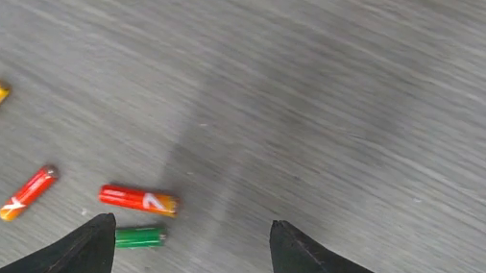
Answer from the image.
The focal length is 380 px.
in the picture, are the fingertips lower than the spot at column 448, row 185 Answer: yes
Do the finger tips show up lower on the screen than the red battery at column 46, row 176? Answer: yes
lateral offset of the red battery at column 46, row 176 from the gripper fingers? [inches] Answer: left by 3.2
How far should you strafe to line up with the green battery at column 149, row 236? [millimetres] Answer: left by 23
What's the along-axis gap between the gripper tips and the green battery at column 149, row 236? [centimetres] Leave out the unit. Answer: 2.2
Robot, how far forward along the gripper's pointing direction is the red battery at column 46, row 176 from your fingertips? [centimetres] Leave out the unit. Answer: 5.2
